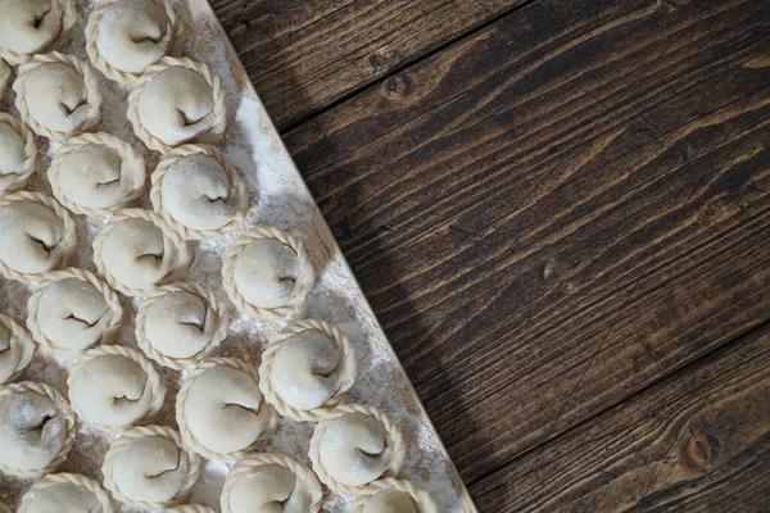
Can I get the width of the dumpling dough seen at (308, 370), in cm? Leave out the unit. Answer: 5.4
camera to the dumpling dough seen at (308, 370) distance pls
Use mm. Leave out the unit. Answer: 655
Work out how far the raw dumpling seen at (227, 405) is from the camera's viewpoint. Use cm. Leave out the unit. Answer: 66.0
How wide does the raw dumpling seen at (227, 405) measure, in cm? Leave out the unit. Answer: 5.0
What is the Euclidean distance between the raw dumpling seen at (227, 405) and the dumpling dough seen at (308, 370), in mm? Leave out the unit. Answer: 48
